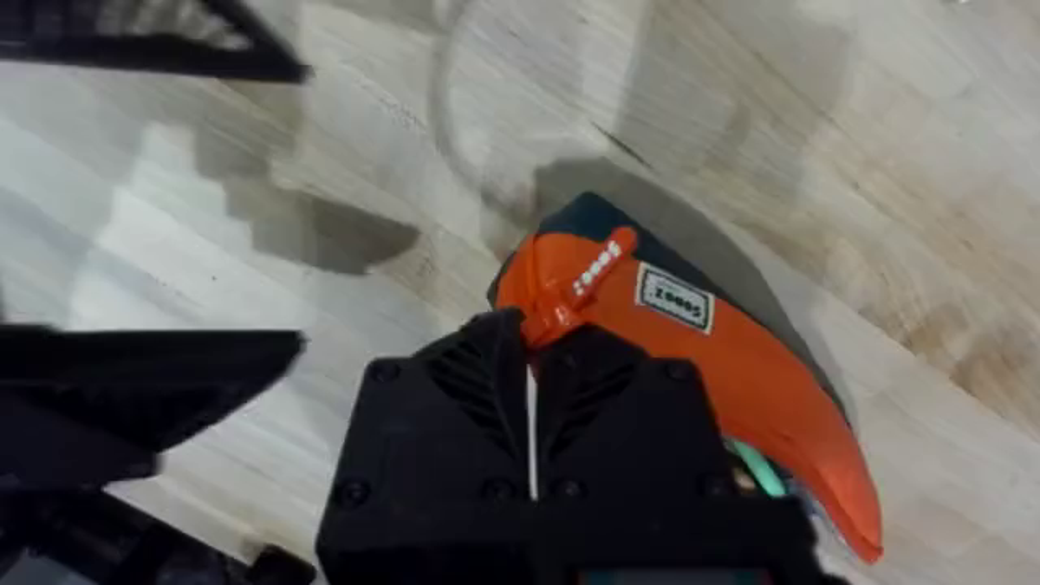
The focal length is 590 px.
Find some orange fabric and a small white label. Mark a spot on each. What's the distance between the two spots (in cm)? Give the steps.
Orange fabric: pixel (777, 413), depth ≈ 21.7 cm
Small white label: pixel (670, 294), depth ≈ 21.8 cm
Gap across the image ≈ 5.8 cm
Depth gap = 21.8 − 21.7 = 0.1 cm
Distance = √(gap across the image² + depth gap²) = √(5.8² + 0.1²) = 5.8 cm
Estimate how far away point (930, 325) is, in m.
0.305
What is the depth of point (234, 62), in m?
0.163
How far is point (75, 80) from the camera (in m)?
0.307
